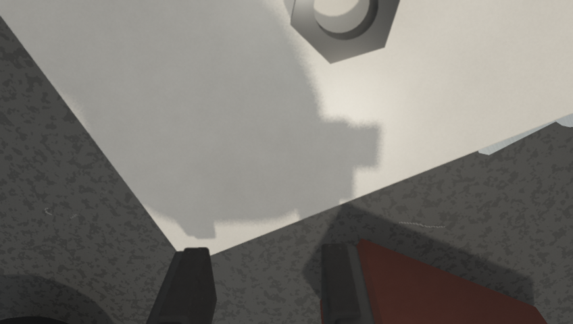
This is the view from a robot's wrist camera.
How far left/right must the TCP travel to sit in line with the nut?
Right 2.2 cm.
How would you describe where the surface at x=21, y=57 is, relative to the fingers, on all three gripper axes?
Left 9.6 cm / up 5.7 cm / forward 5.5 cm.
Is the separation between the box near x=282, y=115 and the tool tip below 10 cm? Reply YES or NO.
YES.
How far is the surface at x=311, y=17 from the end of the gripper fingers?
Around 7.7 cm.
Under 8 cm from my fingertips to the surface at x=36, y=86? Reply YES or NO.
NO.
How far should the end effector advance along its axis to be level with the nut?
Around 1.0 cm.
